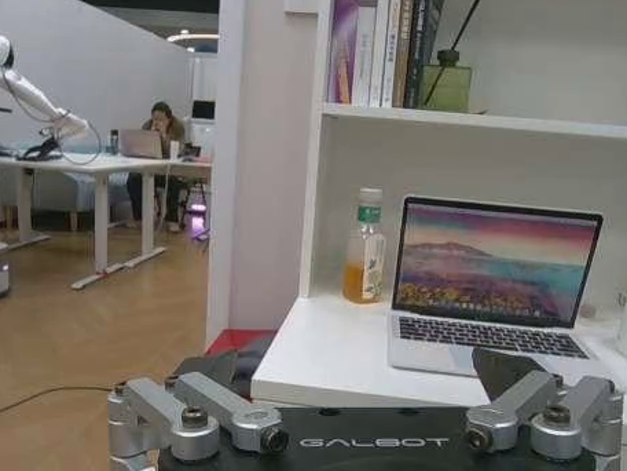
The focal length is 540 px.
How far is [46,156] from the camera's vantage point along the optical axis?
3459mm

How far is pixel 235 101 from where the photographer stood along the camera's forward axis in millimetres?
1171

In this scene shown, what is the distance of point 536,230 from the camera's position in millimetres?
817

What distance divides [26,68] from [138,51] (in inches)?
44.73

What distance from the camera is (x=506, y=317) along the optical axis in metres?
0.88

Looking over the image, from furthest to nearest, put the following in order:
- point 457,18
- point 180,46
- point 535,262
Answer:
1. point 180,46
2. point 457,18
3. point 535,262

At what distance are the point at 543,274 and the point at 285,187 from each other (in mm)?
584

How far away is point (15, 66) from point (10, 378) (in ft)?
11.53

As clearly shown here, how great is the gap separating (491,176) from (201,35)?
5.66 m

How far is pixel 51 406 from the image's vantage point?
1.98 m

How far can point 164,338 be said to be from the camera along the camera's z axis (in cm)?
266.4

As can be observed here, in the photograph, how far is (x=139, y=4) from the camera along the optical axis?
6.29 m

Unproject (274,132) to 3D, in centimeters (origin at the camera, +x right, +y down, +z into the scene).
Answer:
(-8.5, -22.4, 118.6)

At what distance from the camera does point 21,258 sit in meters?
3.85

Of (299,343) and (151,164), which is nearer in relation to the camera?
(299,343)

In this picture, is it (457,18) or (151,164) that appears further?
(151,164)

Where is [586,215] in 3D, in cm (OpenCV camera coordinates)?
(41.2, -3.0, 79.9)

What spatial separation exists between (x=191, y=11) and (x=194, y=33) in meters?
0.25

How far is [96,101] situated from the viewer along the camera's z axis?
5.90 meters

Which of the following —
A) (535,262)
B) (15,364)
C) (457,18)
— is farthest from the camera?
(15,364)

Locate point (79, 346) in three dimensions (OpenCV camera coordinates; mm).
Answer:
(-1076, 510, 2507)

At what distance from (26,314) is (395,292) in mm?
2566

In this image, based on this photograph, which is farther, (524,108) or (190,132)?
(190,132)
